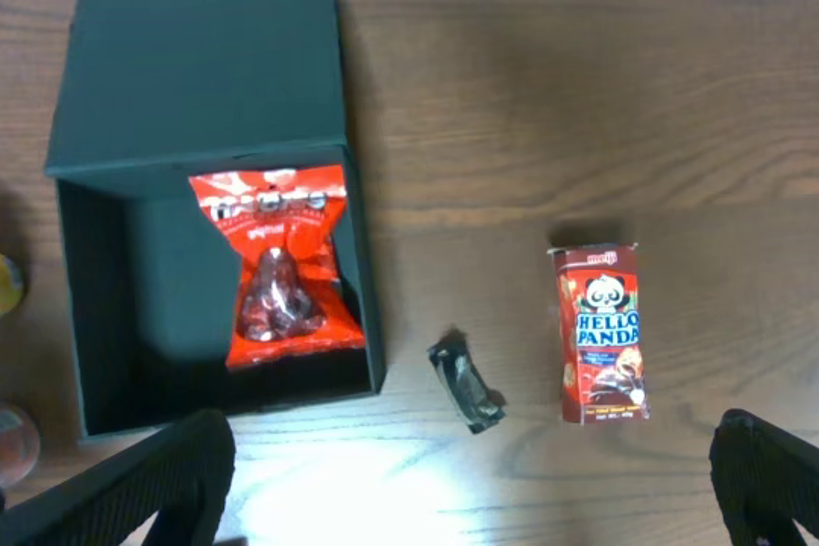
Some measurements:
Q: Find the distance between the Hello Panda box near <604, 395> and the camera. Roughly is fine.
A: The Hello Panda box near <604, 395> has a depth from the camera of 39 cm.
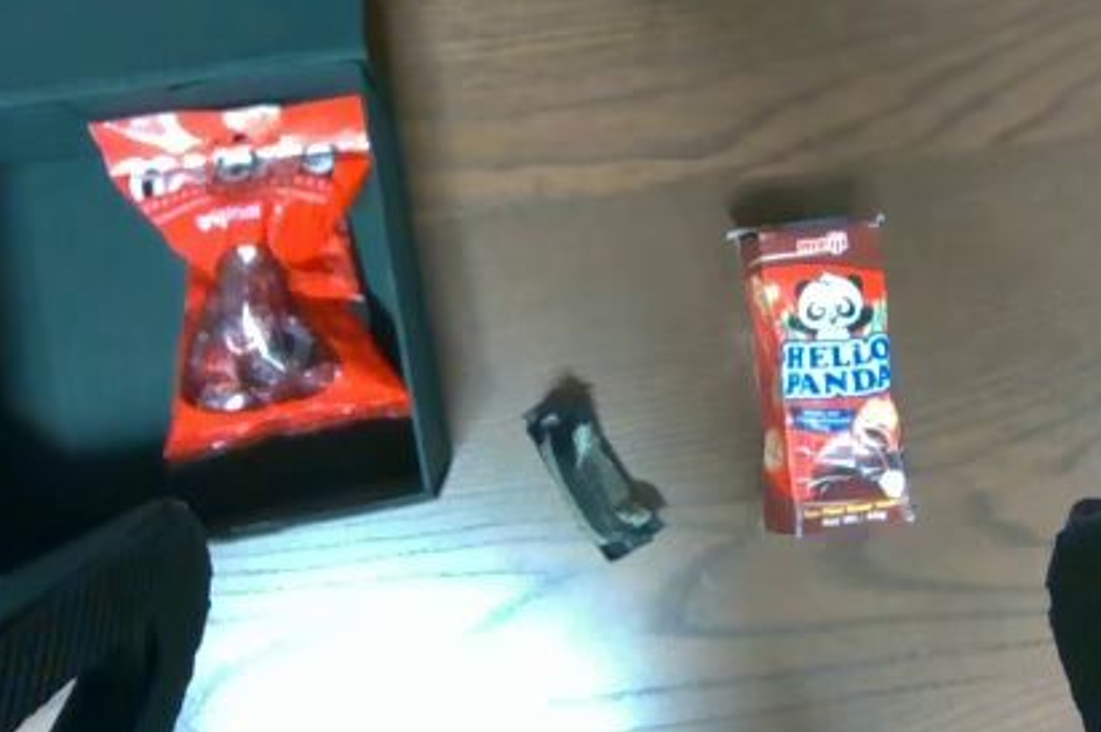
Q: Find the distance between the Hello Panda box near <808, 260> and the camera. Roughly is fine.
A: The Hello Panda box near <808, 260> has a depth from the camera of 40 cm.
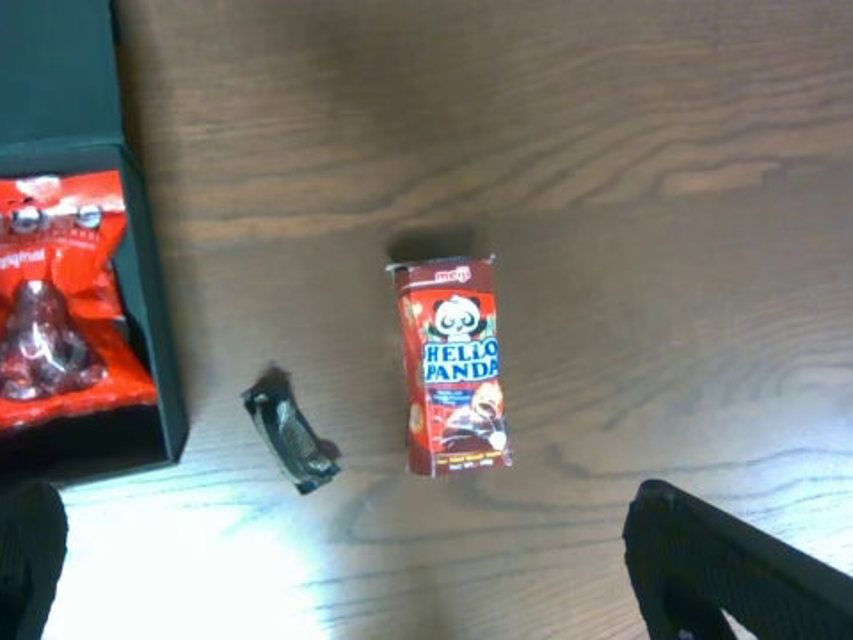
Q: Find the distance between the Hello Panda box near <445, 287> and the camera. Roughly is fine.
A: The Hello Panda box near <445, 287> has a depth from the camera of 38 cm.
